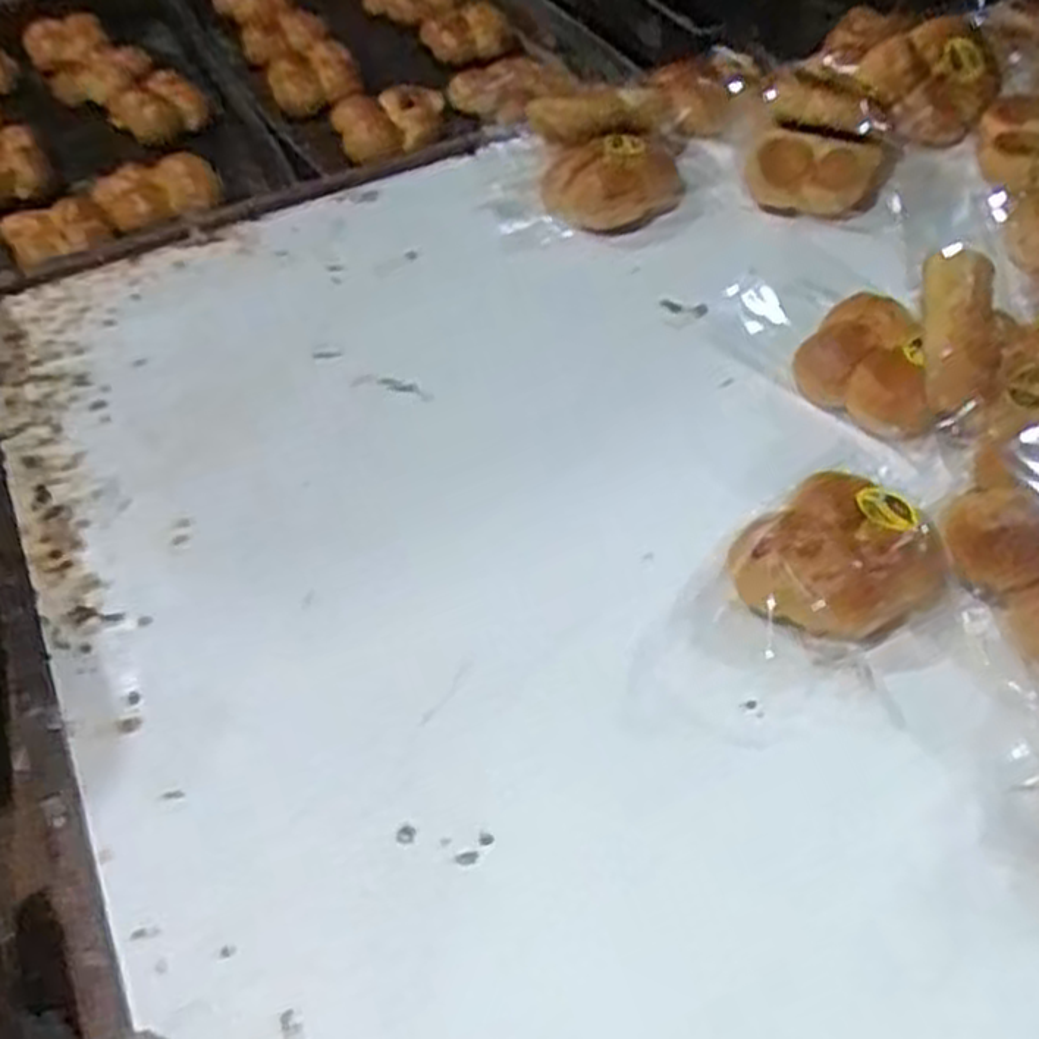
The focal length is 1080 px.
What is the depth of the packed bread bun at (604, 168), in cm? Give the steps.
Edge pixels: (539, 181), (683, 181)
Real span ~ 12.7 cm
Span in the image = 683 - 539 = 144 px
Depth = focal length * real span / span in the image = 1080 * 12.7 / 144 = 95.2 cm
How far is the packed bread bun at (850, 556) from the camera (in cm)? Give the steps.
Edge pixels: (726, 560), (946, 560)
Real span ~ 13.0 cm
Span in the image = 946 - 726 = 220 px
Depth = focal length * real span / span in the image = 1080 * 13.0 / 220 = 63.8 cm
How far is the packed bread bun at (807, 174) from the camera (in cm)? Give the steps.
Edge pixels: (743, 163), (882, 184)
Real span ~ 12.0 cm
Span in the image = sqrt((882 - 743)**2 + (184 - 163)**2) = 141 px
Depth = focal length * real span / span in the image = 1080 * 12.0 / 141 = 91.9 cm
